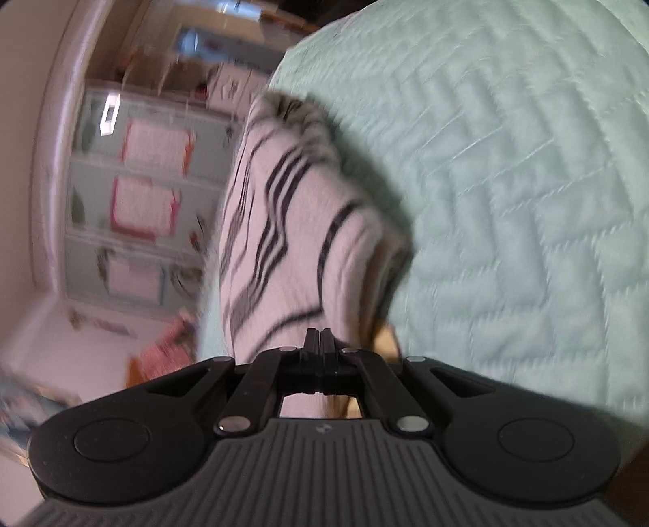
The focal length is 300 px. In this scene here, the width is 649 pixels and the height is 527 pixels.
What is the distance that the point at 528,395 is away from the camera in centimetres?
6.1

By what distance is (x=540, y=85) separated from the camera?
6.3 cm

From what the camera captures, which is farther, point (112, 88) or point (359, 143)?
point (112, 88)

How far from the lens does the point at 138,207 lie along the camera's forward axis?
2170mm

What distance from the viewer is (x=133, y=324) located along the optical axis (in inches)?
97.15

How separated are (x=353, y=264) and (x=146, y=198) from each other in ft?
8.555

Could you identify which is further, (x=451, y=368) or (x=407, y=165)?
(x=407, y=165)

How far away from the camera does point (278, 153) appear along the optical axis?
0.558ft

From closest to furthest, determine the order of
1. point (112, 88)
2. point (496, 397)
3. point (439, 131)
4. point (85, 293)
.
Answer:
point (496, 397) → point (439, 131) → point (112, 88) → point (85, 293)

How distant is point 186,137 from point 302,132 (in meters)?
2.369

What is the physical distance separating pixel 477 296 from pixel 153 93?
265.4cm

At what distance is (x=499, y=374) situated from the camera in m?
0.074

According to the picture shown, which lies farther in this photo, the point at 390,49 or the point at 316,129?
the point at 316,129

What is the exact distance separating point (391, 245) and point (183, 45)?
9.892 feet

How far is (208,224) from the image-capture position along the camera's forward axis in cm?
244.5

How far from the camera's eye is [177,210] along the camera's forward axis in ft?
7.551

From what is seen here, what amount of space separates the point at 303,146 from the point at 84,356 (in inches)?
108.53

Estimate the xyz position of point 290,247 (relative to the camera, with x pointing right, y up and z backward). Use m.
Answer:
(-0.021, 0.010, -0.167)

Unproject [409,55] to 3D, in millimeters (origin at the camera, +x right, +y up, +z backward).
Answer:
(45, 115, -132)

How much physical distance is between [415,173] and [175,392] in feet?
0.389

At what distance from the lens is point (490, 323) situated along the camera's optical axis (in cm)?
8.0

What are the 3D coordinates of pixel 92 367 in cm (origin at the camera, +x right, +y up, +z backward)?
(-191.0, -83.3, -180.4)

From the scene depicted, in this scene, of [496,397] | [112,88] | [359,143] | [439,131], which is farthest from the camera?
[112,88]
